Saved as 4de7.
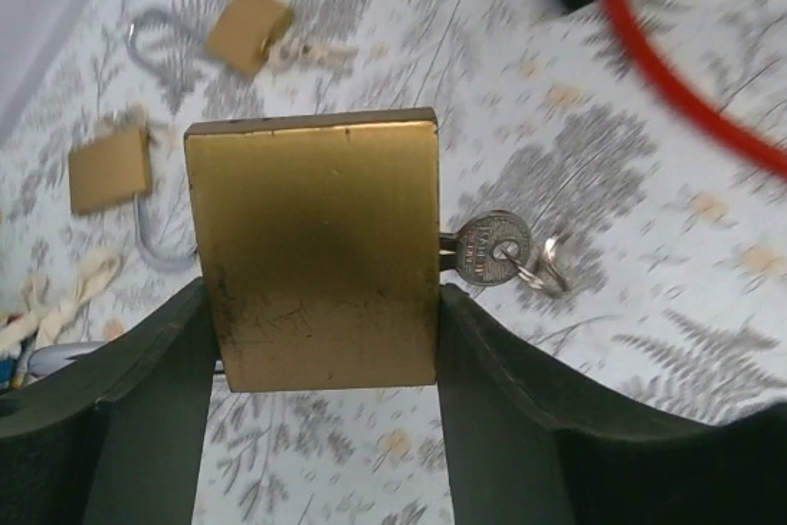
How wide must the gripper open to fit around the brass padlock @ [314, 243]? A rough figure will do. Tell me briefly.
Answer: Somewhere near 49 mm.
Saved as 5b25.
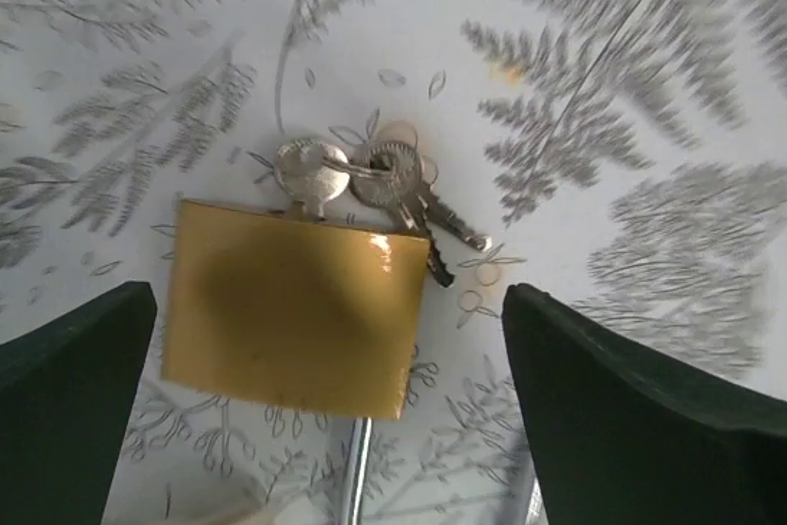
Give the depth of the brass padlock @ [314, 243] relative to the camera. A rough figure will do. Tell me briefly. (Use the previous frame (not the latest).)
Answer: It's roughly 128 mm from the lens.
